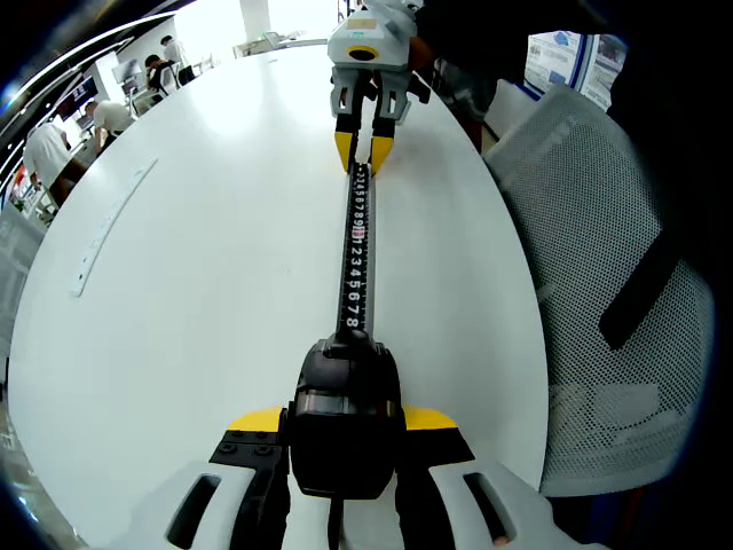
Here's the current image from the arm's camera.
**Can you tell if the surface at <222, 456> is more than 0.1 m away from the camera?**
nope

**How far is the surface at <237, 193> from where the picture was taken in m?**
0.245 m

**How much distance separates the camera from the surface at <269, 455> in m?**
0.066 m

**Is it the surface at <455, 275> or the surface at <258, 110> that's farther from the camera?**
the surface at <258, 110>

**How much distance separates the camera from the surface at <352, 299> in m?**
0.186 m

**How far is the surface at <280, 367> located from the surface at <455, 275> in m?**
0.163 m

**Does the surface at <280, 367> fall at a range of less than 0.067 m from the camera?**
nope

